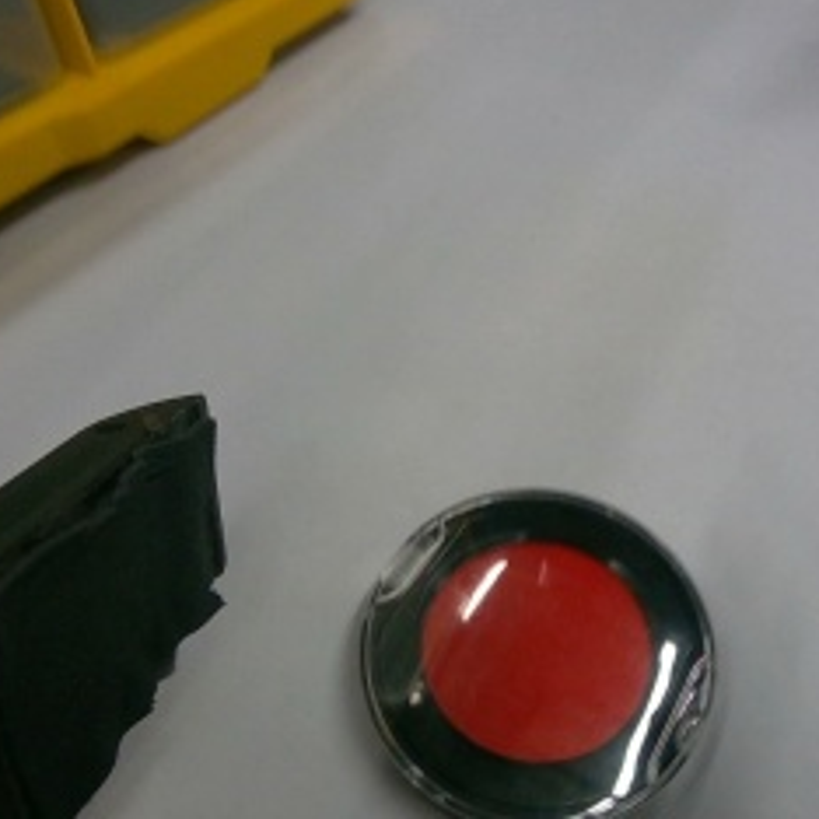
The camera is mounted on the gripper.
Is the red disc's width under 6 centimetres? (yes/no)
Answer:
yes
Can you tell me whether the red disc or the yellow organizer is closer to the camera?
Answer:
the red disc
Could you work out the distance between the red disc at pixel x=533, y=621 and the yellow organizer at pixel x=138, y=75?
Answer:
about 20 centimetres
